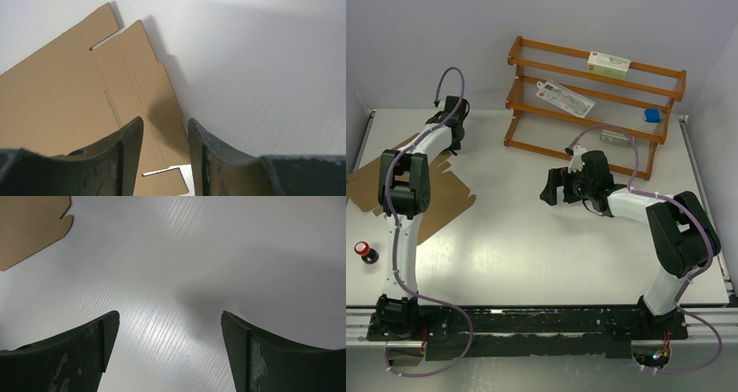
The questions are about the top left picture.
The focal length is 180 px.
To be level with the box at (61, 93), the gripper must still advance 44 millimeters.
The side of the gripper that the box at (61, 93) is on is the left.
